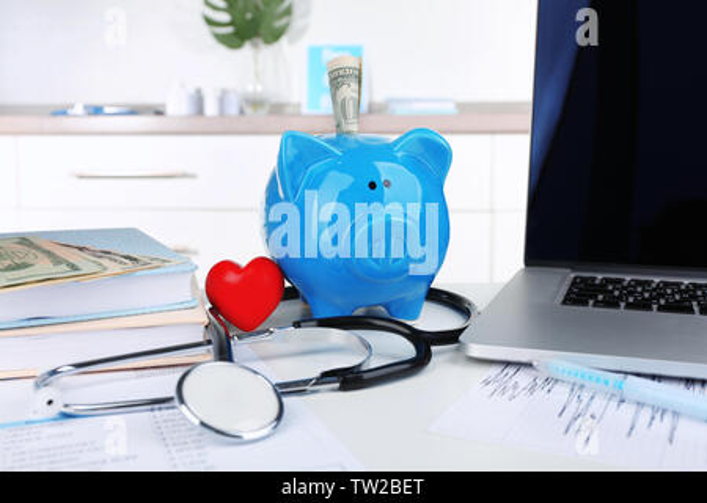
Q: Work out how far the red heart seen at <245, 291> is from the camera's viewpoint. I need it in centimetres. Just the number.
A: 59.0
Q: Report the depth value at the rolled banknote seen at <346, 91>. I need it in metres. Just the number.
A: 0.607
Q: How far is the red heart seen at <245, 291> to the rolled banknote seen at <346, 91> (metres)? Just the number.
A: 0.135
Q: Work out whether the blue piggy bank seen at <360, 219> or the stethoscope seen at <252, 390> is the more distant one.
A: blue piggy bank
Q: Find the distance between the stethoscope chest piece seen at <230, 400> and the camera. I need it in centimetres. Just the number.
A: 46.3
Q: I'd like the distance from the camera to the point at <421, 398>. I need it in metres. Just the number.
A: 0.502
